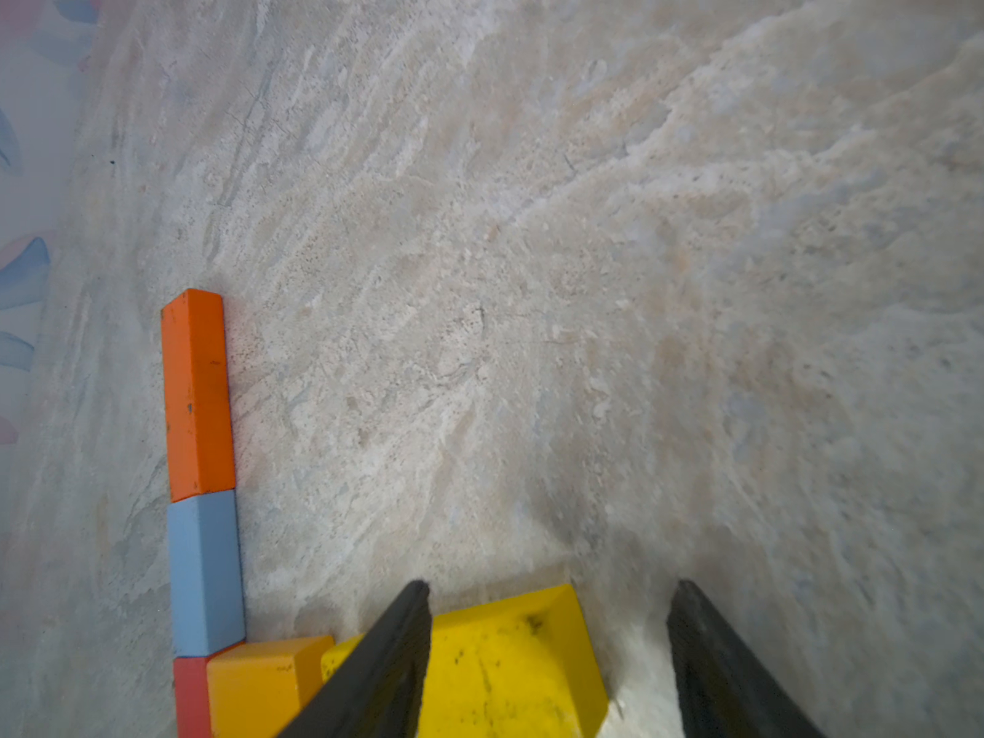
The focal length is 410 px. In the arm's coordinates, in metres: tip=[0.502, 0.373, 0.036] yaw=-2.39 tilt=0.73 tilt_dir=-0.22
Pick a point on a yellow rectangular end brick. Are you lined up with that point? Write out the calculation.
Yellow rectangular end brick: at (513, 657)
Going straight down, the gripper lands at: (582, 582)
Error right in the picture ~ -0.013 m
Error up in the picture ~ -0.015 m
Picture right, in the arm's axes = (cos(yaw), sin(yaw)) = (cos(-2.39), sin(-2.39)) = (-0.731, -0.683)
Picture up, in the arm's axes = (-sin(yaw), cos(yaw)) = (0.683, -0.731)
Move = error right * picture right + error up * picture up = -0.013 * (-0.731, -0.683) + (-0.015) * (0.683, -0.731) = (-0.001, 0.020) m
Target = tip + move = (0.502, 0.373) + (-0.001, 0.020) = (0.501, 0.393) m
Distance to move = sqrt((-0.001)**2 + 0.020**2) = 0.02002 m
Lined up (within 0.02 m)? 0.02002 >= 0.02, so no
